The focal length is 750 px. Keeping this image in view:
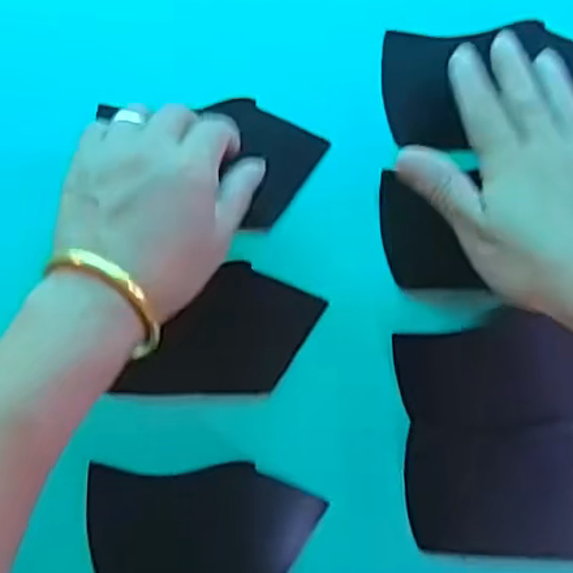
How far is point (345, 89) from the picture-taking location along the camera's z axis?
1.469 ft

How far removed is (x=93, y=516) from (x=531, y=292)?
271 millimetres

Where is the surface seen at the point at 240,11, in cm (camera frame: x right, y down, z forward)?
(-2.8, -17.1, 44.8)

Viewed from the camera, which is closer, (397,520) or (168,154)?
(168,154)

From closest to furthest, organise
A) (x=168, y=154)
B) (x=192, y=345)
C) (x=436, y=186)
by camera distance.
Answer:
(x=168, y=154) < (x=436, y=186) < (x=192, y=345)

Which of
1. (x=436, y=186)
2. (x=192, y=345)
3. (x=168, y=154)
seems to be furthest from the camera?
(x=192, y=345)

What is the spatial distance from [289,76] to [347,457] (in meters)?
0.23

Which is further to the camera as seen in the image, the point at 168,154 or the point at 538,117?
the point at 538,117

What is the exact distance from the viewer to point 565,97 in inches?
16.39

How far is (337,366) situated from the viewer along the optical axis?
0.45 meters

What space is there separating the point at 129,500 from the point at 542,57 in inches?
13.58

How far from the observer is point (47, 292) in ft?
1.08

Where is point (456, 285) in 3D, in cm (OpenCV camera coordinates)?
(9.4, -0.2, 43.7)

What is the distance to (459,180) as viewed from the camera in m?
0.38

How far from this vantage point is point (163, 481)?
43.8 cm

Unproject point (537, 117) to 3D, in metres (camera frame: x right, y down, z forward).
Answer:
(0.131, -0.089, 0.401)

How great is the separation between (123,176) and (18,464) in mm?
134

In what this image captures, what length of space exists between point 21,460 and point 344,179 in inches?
9.45

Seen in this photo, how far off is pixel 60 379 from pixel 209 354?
5.24 inches

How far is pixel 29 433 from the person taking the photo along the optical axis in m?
0.31

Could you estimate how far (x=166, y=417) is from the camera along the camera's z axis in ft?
1.43

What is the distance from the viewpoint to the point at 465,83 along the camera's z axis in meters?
0.41
